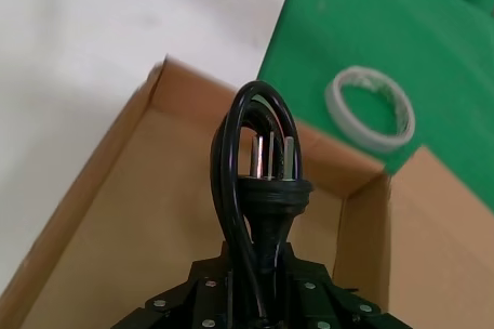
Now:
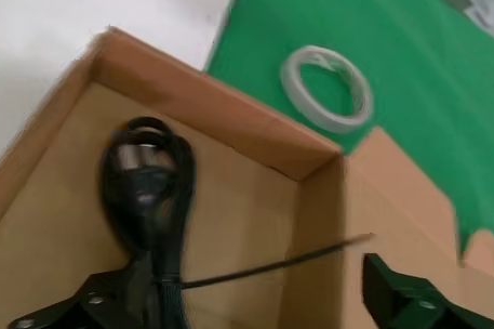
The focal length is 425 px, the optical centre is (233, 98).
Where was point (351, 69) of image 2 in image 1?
[395, 89]
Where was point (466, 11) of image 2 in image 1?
out of view
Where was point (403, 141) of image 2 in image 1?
[450, 160]
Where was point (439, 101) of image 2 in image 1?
[488, 119]
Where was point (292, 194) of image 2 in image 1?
[337, 212]
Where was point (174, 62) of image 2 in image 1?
[224, 88]
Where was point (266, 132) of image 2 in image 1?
[311, 152]
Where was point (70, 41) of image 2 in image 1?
[130, 70]
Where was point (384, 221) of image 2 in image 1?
[429, 240]
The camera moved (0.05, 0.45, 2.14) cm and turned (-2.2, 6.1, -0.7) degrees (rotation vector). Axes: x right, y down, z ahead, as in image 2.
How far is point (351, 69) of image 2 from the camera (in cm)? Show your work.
In image 1: (395, 89)
Lens distortion: small
Without the rotation = (395, 89) rotated by (2.2, -6.1, 0.7) degrees = (345, 75)
Shift in x = 345 - 351 = -6 px, too small to triangulate
Estimated depth ≈ 43.2 cm
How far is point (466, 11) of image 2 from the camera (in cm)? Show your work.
In image 1: out of view, so can't triangulate
Estimated depth ≈ 259.5 cm
